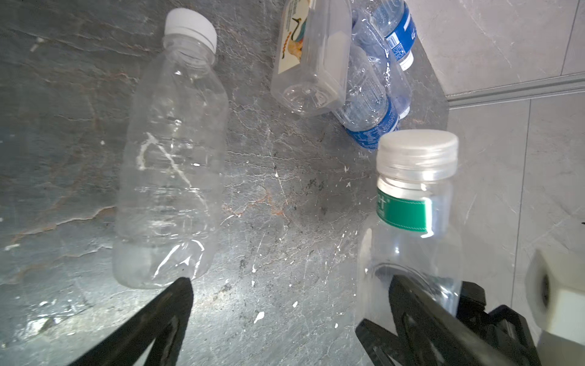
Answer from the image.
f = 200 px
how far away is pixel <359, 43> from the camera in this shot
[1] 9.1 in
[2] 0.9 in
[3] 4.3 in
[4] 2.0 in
[1]
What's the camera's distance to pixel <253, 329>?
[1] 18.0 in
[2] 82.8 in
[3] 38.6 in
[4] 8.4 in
[4]
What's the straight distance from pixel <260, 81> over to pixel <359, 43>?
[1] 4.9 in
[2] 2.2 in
[1]
